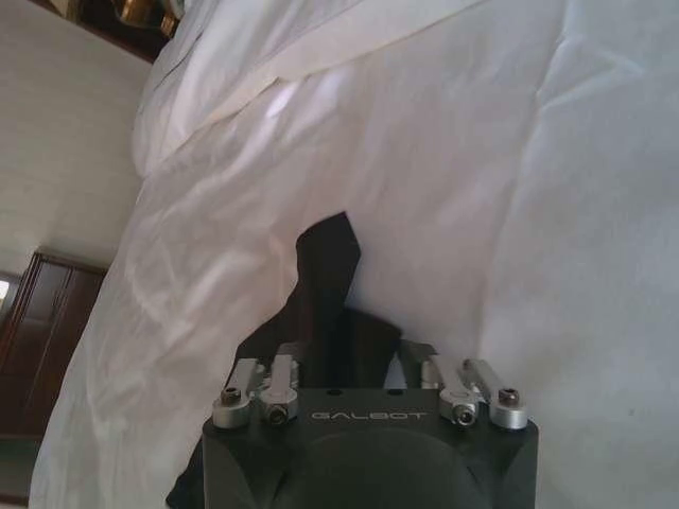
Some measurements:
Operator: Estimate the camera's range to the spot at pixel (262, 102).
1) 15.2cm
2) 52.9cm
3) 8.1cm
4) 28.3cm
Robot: 2
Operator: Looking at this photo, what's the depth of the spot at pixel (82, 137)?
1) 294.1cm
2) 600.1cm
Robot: 1
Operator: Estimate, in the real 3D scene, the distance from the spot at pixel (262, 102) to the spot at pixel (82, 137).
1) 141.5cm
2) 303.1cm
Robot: 2
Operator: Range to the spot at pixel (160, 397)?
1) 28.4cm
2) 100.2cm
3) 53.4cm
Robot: 3
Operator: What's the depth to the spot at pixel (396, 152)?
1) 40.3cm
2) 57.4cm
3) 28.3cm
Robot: 3
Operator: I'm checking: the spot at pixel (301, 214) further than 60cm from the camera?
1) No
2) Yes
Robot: 1
